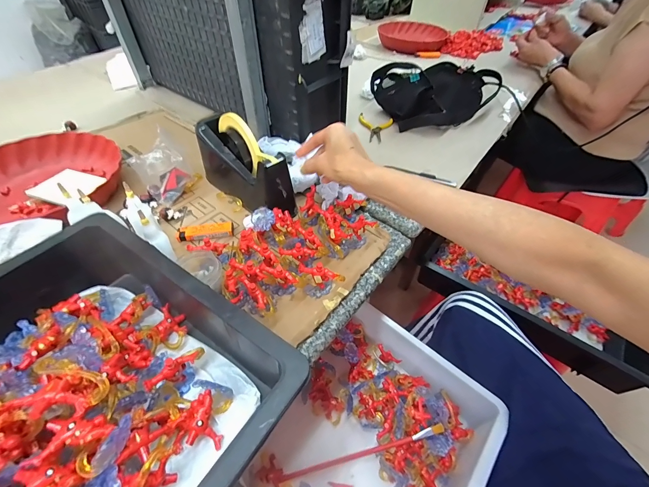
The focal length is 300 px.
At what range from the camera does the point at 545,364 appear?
462mm

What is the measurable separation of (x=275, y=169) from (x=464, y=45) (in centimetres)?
107.0

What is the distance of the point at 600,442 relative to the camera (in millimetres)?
400

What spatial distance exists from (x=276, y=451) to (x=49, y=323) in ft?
1.396

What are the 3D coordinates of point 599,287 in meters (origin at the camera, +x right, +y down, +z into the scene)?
(0.223, 0.036, 0.243)

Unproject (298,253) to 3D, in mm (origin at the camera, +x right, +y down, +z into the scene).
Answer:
(-34, 13, 386)

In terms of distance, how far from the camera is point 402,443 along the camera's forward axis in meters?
0.470

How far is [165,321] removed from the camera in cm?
33.9

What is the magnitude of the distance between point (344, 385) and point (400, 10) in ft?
5.904

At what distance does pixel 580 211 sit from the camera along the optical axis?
3.507ft

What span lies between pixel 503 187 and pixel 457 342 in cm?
102.8

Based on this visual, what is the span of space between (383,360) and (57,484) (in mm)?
469

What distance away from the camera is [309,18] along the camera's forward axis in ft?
1.531

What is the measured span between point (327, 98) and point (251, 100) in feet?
0.498

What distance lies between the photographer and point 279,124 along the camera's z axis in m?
0.600

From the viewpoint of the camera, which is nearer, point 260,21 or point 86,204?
point 86,204

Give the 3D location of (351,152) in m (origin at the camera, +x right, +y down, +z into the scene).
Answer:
(0.032, -0.108, 0.356)

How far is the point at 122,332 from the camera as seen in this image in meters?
0.300

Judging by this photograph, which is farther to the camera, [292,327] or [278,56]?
[278,56]

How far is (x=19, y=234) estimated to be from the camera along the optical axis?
1.318 feet

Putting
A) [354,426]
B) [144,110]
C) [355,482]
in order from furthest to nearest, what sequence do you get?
1. [144,110]
2. [354,426]
3. [355,482]

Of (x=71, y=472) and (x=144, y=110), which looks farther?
(x=144, y=110)

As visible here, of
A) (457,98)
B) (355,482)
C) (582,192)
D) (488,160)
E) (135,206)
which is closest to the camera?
(135,206)
